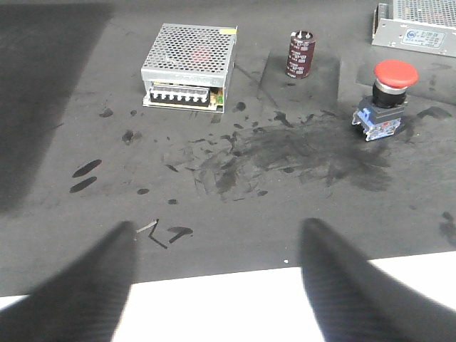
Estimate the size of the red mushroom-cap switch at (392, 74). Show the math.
Actual size ≈ 3.7 cm
Opposite edges: (375, 74), (417, 74)
Size in pixels = 417 − 375 = 42 px
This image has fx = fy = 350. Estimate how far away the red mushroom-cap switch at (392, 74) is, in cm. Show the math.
Depth = focal length × actual size ÷ size in pixels = 350 × 3.7 ÷ 42 = 30.8 cm
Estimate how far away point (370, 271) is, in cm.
8.5
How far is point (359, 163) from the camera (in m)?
0.355
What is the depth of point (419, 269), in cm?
25.7
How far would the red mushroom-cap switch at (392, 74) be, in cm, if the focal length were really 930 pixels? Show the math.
Depth = focal length × actual size ÷ size in pixels = 930 × 3.7 ÷ 42 = 81.9 cm
